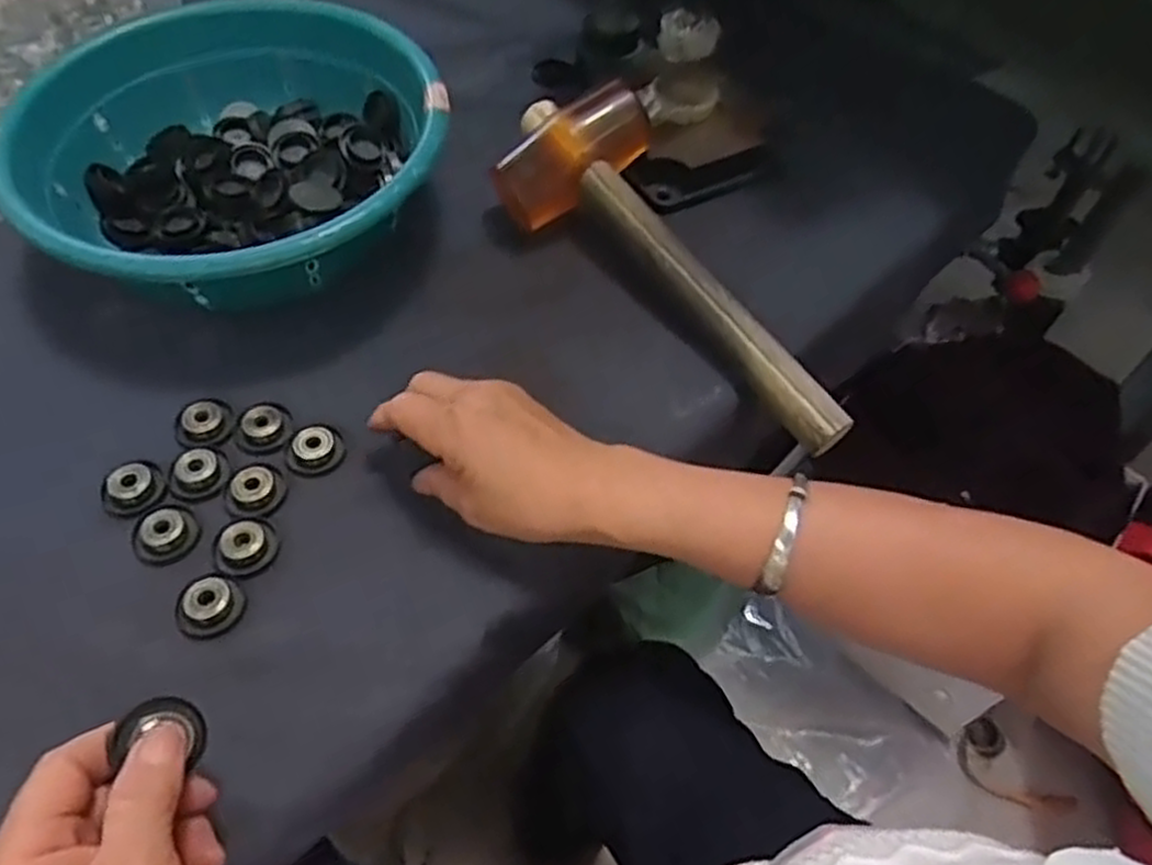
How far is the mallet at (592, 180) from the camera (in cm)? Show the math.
Edges: (575, 100), (811, 455)
Physical size ≈ 26.3 cm
Size in pixels = √((811 - 575)² + (455 - 100)²) = 426 px
Focal length ≈ 830 px
Depth = focal length · physical size / size in pixels = 830 · 26.3 / 426 = 51.2 cm
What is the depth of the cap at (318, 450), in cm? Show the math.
Edges: (285, 453), (345, 453)
Physical size ≈ 3.3 cm
Size in pixels = 345 - 285 = 60 px
Depth = focal length · physical size / size in pixels = 830 · 3.3 / 60 = 45.6 cm
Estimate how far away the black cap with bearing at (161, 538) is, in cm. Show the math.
Edges: (132, 535), (199, 535)
Physical size ≈ 3.4 cm
Size in pixels = 199 - 132 = 67 px
Depth = focal length · physical size / size in pixels = 830 · 3.4 / 67 = 42.1 cm
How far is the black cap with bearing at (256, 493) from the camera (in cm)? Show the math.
Edges: (226, 490), (286, 489)
Physical size ≈ 3.2 cm
Size in pixels = √((286 - 226)² + (490 - 489)²) = 60 px
Depth = focal length · physical size / size in pixels = 830 · 3.2 / 60 = 44.3 cm
